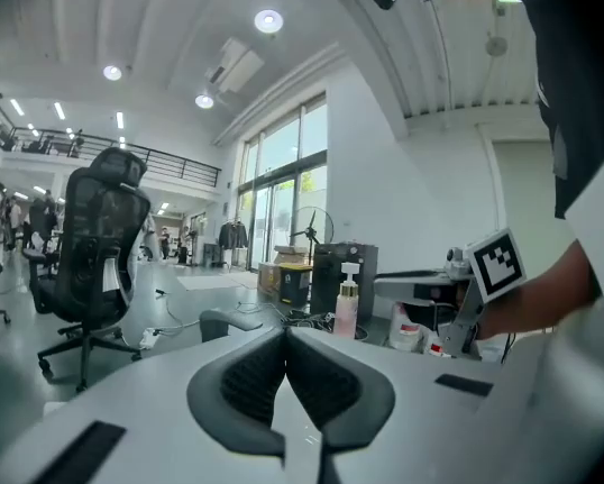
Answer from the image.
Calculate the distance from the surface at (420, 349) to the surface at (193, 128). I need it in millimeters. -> ~8874 mm
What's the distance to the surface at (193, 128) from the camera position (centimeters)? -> ~537.6 cm
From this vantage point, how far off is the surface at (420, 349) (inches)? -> ~52.8 in
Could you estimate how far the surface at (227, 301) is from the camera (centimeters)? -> ~220.5 cm
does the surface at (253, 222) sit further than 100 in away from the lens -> yes
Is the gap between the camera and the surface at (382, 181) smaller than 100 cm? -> no
